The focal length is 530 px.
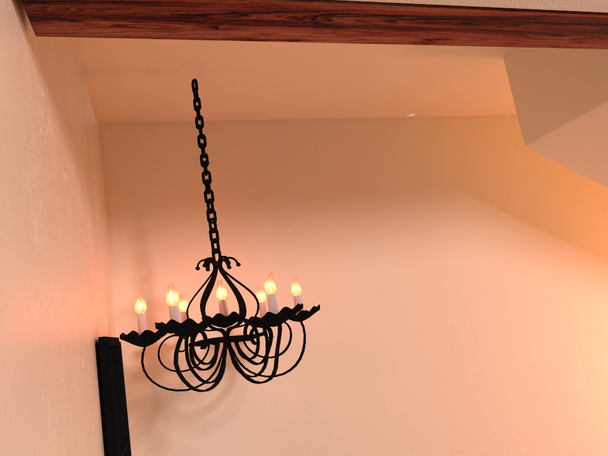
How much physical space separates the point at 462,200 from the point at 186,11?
184cm

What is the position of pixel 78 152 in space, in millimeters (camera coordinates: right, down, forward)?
(-601, -257, 1399)

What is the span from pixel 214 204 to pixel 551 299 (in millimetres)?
1614

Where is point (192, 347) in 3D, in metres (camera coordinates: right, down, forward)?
(-0.31, 0.27, 1.46)

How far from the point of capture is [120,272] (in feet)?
6.59

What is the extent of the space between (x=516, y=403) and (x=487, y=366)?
0.69 feet

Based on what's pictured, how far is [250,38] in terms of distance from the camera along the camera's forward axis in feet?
3.28

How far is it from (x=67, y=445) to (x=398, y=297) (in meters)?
1.62

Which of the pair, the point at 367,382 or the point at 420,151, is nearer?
the point at 367,382

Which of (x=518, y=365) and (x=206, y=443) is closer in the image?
(x=206, y=443)

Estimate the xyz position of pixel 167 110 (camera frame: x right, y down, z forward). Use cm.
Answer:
(-54, -55, 209)

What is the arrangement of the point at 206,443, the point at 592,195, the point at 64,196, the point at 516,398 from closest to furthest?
the point at 64,196, the point at 206,443, the point at 516,398, the point at 592,195

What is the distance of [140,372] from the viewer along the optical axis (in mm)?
1963

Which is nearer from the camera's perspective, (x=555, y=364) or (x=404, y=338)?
(x=404, y=338)

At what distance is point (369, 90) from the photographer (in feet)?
7.06

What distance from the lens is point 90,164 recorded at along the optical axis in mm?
1680

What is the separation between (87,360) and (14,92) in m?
0.64

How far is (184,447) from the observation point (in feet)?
6.44

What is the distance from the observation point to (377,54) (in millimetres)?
1871

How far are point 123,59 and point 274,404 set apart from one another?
4.46ft

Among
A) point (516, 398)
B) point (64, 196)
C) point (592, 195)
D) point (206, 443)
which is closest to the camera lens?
point (64, 196)

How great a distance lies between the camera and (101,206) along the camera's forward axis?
1.88m

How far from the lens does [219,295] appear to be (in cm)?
164
